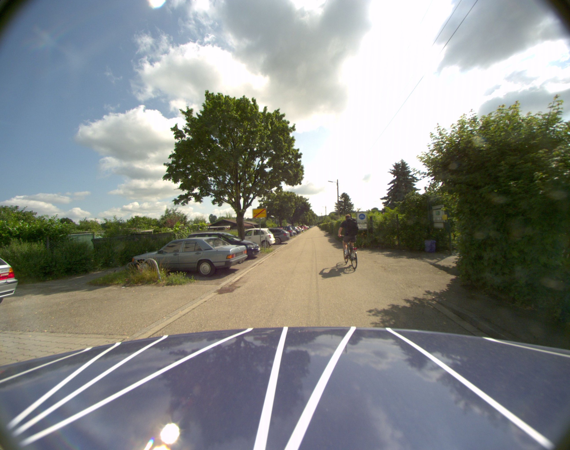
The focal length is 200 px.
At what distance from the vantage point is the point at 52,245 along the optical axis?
321 inches

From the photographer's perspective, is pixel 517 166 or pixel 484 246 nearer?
pixel 517 166

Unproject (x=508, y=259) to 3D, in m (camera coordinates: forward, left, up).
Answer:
(3.33, -3.70, -0.54)

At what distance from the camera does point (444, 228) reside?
26.5ft

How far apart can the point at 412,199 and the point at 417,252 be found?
2551mm

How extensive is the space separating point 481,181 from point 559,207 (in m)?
1.17

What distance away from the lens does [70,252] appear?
312 inches

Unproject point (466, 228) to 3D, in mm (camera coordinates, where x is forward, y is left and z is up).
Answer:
(4111, -3700, -22)

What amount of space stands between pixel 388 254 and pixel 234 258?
286 inches

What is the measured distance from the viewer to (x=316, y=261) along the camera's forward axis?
9278mm

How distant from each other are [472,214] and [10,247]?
14341 mm

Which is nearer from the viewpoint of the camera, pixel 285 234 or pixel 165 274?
pixel 165 274

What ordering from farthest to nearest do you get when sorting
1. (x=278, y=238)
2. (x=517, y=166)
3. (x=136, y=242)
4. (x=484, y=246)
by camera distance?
(x=278, y=238) → (x=136, y=242) → (x=484, y=246) → (x=517, y=166)

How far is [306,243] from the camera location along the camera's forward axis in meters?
18.4

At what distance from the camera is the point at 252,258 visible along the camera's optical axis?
33.4ft

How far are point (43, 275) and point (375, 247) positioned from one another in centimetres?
1449

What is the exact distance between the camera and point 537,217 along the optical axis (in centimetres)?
262

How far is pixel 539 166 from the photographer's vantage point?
2954 millimetres

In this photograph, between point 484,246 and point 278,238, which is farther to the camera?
point 278,238

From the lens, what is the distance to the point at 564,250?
2.62m

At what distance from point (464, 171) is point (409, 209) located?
248 inches

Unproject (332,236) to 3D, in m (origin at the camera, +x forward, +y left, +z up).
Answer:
(24.84, -5.70, -1.17)

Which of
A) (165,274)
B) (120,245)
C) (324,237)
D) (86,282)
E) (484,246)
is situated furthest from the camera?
(324,237)
